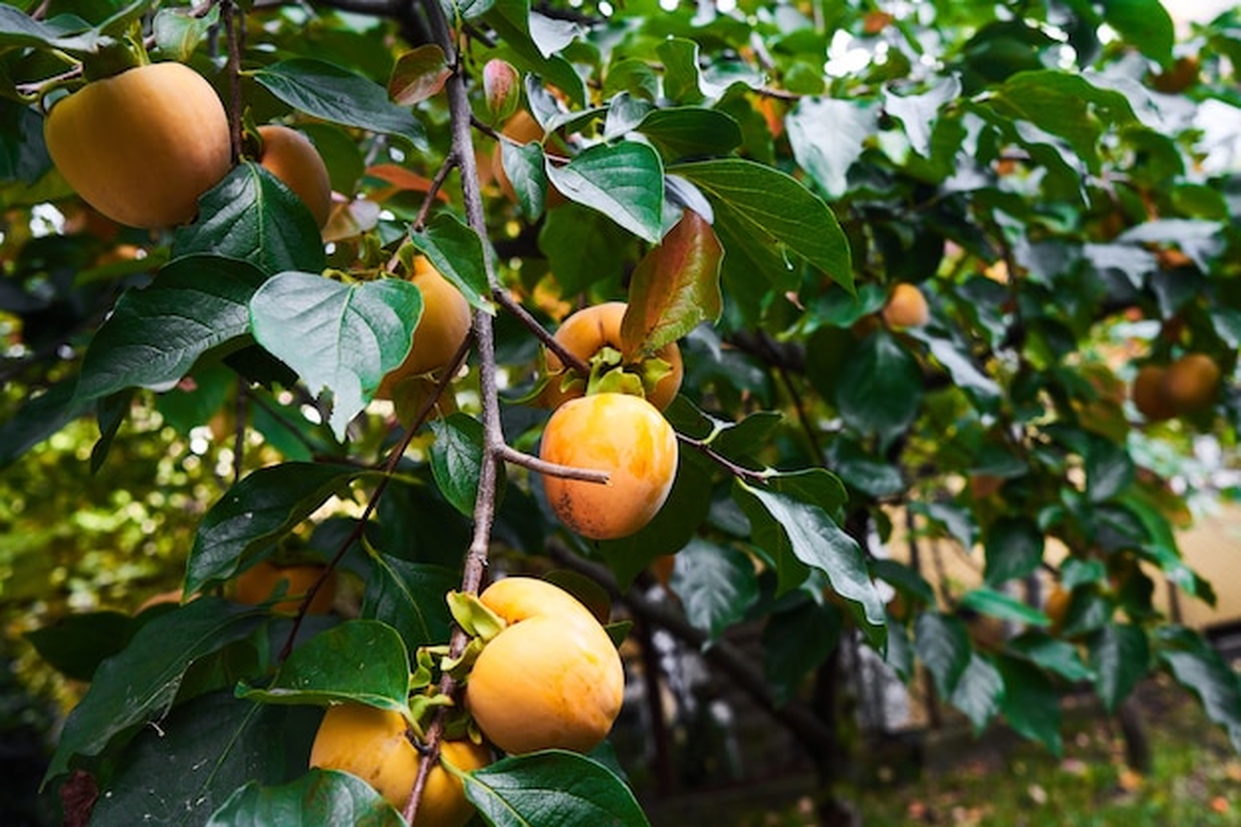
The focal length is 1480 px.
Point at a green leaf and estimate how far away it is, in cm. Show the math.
Pixel: (147, 675)
Edge pixels: (46, 776), (228, 603)
Apparent size = √((228 - 46)² + (776 - 603)²) = 251 px
Physical size ≈ 10.9 cm
Depth = focal length · physical size / apparent size = 1480 · 10.9 / 251 = 64.3 cm
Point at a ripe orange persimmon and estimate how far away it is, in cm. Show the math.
Pixel: (141, 143)
Edge pixels: (48, 145), (228, 141)
Apparent size = √((228 - 48)² + (145 - 141)²) = 180 px
Physical size ≈ 7.5 cm
Depth = focal length · physical size / apparent size = 1480 · 7.5 / 180 = 61.7 cm
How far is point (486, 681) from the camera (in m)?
0.506
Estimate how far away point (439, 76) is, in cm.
68.4
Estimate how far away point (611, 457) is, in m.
0.559
